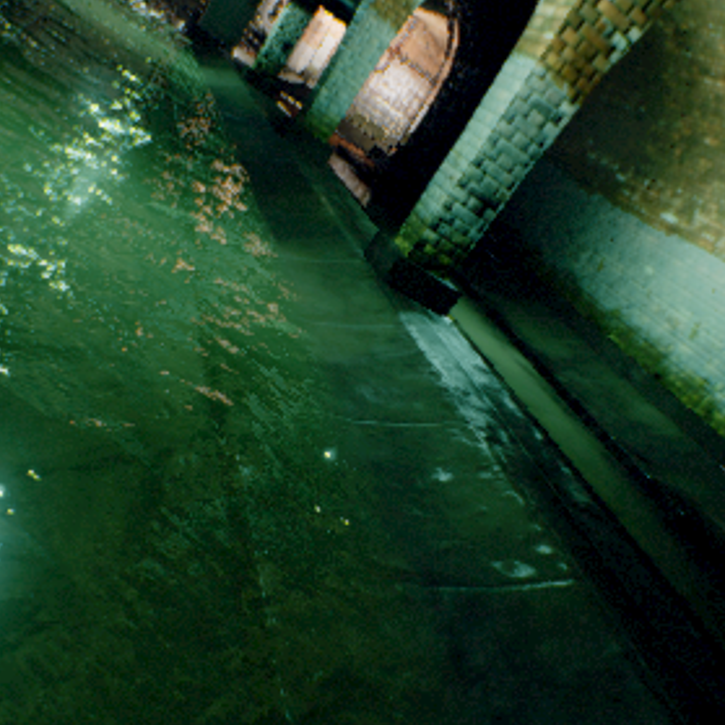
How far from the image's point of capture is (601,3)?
5774mm

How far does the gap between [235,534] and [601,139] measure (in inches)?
499

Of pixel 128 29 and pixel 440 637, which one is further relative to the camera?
pixel 128 29

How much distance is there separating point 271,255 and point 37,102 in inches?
93.4

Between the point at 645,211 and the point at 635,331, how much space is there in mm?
2048

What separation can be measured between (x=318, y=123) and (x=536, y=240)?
524 cm

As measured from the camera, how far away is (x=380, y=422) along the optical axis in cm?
422

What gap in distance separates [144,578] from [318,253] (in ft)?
14.4

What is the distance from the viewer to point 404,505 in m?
3.56

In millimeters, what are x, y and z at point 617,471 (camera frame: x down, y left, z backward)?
(1077, -2492, -8036)

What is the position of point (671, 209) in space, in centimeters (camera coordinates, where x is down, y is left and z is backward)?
(-214, -438, -1182)

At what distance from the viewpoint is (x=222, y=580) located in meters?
2.72

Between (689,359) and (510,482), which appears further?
(689,359)

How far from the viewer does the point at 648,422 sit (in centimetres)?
981

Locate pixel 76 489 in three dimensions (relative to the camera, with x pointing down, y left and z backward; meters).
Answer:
(0.42, 0.92, -2.69)

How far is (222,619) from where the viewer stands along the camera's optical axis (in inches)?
100

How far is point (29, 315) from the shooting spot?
3.54 m

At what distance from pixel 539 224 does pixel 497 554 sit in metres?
12.0

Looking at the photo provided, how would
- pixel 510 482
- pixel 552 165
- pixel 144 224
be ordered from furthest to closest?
pixel 552 165 → pixel 144 224 → pixel 510 482

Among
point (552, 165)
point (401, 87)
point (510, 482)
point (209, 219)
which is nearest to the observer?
point (510, 482)

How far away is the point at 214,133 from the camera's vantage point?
9.82 m

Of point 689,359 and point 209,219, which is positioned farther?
point 689,359

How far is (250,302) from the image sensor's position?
5064 millimetres
